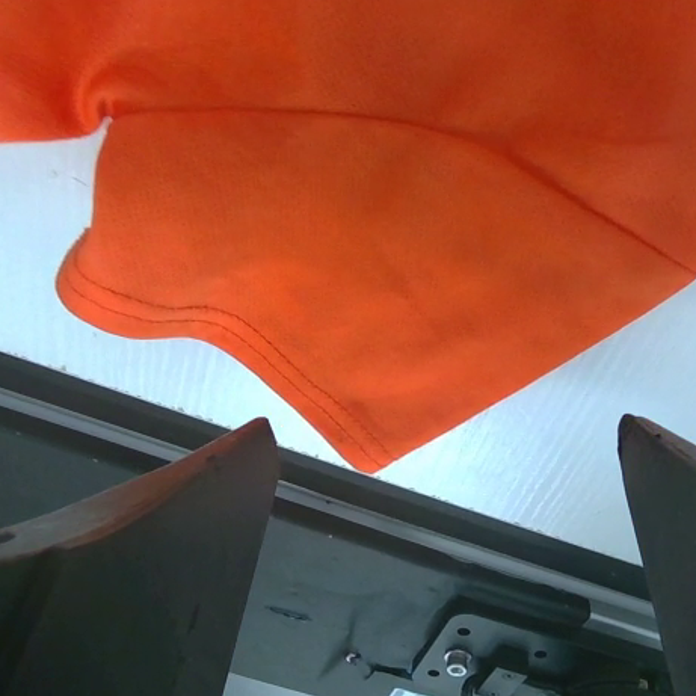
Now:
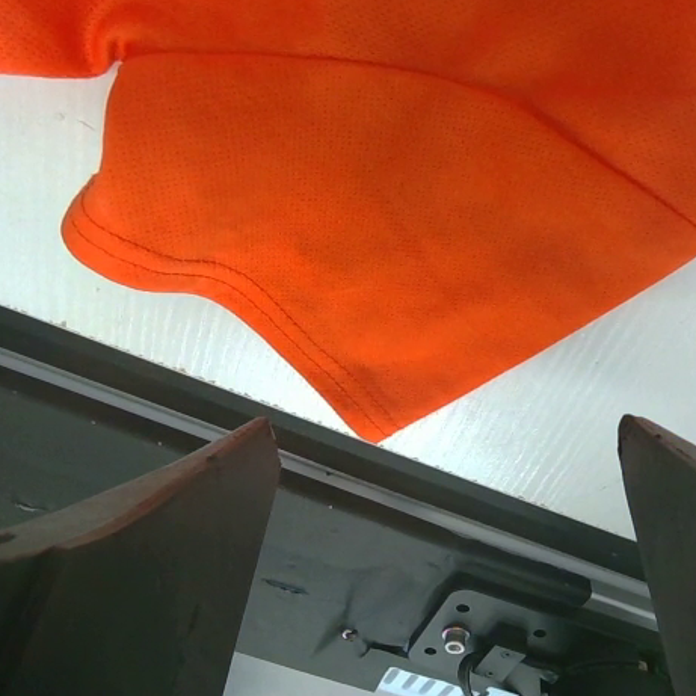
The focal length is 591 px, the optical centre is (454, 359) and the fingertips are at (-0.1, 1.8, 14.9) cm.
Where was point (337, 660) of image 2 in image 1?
[342, 683]
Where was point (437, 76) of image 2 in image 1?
[418, 125]
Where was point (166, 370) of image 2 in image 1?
[165, 409]
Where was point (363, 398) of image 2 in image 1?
[357, 431]
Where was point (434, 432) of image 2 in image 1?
[428, 463]
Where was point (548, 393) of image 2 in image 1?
[541, 422]
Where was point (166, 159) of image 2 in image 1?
[155, 215]
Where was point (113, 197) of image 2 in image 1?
[105, 253]
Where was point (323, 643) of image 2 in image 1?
[328, 667]
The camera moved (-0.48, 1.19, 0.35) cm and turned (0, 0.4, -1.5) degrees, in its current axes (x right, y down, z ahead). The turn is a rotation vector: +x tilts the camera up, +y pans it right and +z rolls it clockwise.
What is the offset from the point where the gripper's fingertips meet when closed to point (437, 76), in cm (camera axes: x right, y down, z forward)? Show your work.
In image 1: (418, 125)
Lens distortion: small
Without the rotation = (418, 125) rotated by (0, -0.4, 1.5) degrees = (420, 124)
Disparity in y = 124 − 76 = 48 px
Pixels from centre = 124 − 359 = -235 px
Depth = (focal length × move down − pixels from centre × move ahead) ÷ disparity = (591 × 1.19 − (-235) × 0.35) ÷ 48 = (703.29 − (-82.25)) ÷ 48 = 785.54 ÷ 48 = 16.4 cm
Right of the camera = (x − centre x) × depth ÷ focal length = (437 − 454) × 16.4 ÷ 591 = -0.5 cm
Down from the camera = (y − centre y) × depth ÷ focal length = (76 − 359) × 16.4 ÷ 591 = -7.9 cm
From the fingertips = (right, down, depth) − fingertips = (-0.5, -7.9, 16.4) − (-0.1, 1.8, 14.9) = (-0.4, -9.7, 1.5) cm
If I closed now, would that point be between the fingertips? no
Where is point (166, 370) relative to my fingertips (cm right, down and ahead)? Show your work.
In image 1: (165, 409)
Lens distortion: small
Without the rotation = (165, 409) rotated by (0, -0.4, 1.5) degrees = (159, 402)
Disparity in y = 402 − 370 = 32 px
Pixels from centre = 402 − 359 = 43 px
Depth = (focal length × move down − pixels from centre × move ahead) ÷ disparity = (591 × 1.19 − 43 × 0.35) ÷ 32 = (703.29 − 15.05) ÷ 32 = 688.24 ÷ 32 = 21.5 cm
Right of the camera = (x − centre x) × depth ÷ focal length = (166 − 454) × 21.5 ÷ 591 = -10.5 cm
Down from the camera = (y − centre y) × depth ÷ focal length = (370 − 359) × 21.5 ÷ 591 = 0.4 cm
From the fingertips = (right, down, depth) − fingertips = (-10.5, 0.4, 21.5) − (-0.1, 1.8, 14.9) = (-10.4, -1.4, 6.6) cm
If I closed now, would that point be between the fingertips? no
